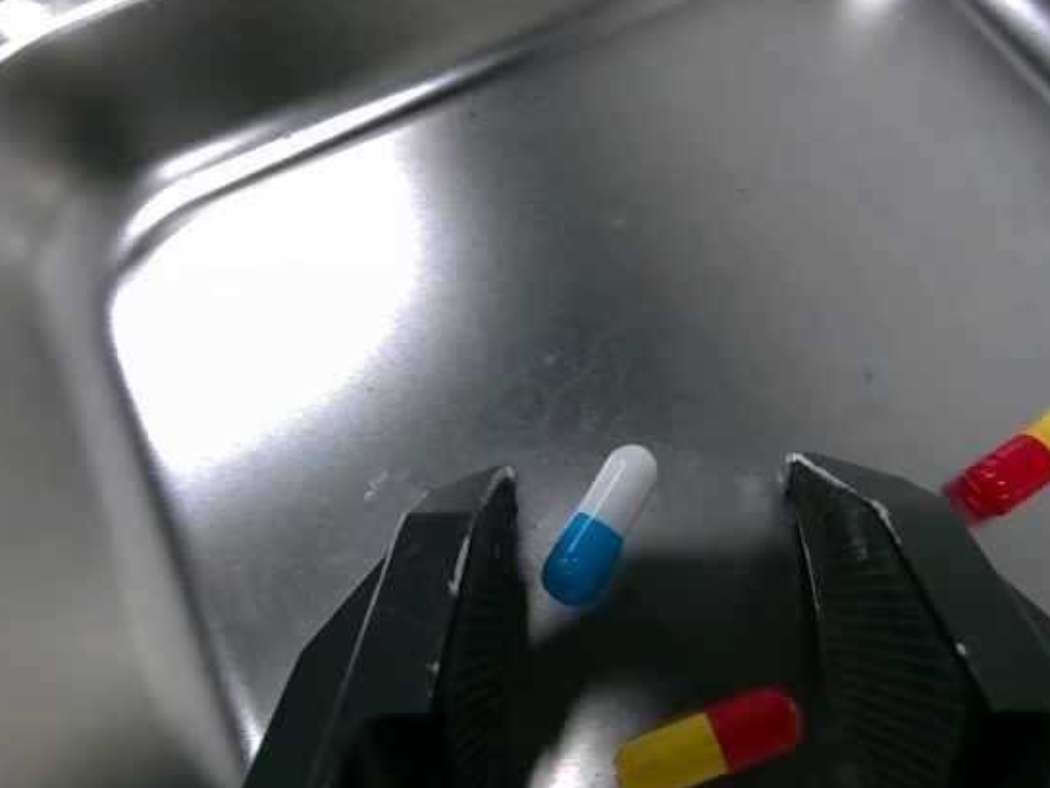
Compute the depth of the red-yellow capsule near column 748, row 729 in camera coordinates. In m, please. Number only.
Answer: 0.089
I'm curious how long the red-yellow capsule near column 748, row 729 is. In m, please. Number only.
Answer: 0.023
